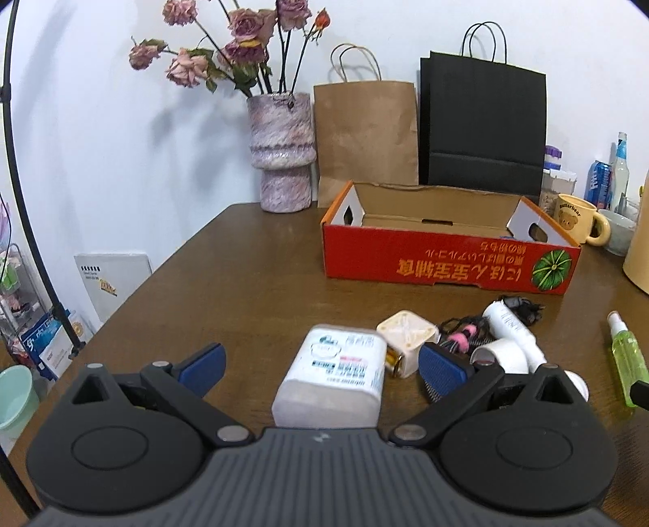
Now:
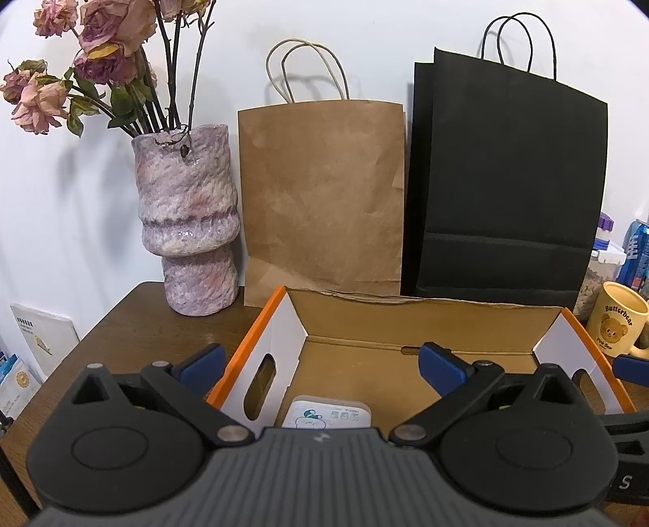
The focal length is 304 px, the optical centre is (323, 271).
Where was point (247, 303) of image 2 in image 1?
[319, 205]
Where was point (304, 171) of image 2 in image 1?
[358, 121]
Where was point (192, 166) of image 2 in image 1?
[294, 114]
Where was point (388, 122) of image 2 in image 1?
[406, 93]
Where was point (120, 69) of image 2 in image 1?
[257, 55]
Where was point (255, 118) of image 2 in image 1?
[325, 91]
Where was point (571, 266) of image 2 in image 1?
[529, 178]
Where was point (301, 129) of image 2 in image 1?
[355, 97]
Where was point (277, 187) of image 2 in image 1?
[341, 131]
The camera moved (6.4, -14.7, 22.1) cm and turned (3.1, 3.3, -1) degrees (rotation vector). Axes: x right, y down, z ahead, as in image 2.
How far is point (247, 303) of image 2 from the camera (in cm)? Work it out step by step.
Match in image 1: (319, 205)
Lens distortion: small
Corrected for the turn = (319, 205) rotated by (-3.1, -3.3, 1) degrees = (303, 222)
Disparity in y = 222 − 303 = -81 px
Pixels from centre = 222 − 271 = -49 px
Depth = (focal length × move down − pixels from centre × move ahead) ÷ disparity = (304 × (-14.7) − (-49) × 22.1) ÷ (-81) = (-4468.8 − (-1082.9)) ÷ (-81) = -3385.9 ÷ (-81) = 41.8 cm
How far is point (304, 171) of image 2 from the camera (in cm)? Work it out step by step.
Match in image 1: (358, 121)
Lens distortion: too large to triangulate
Depth by eye ≈ 34.3 cm
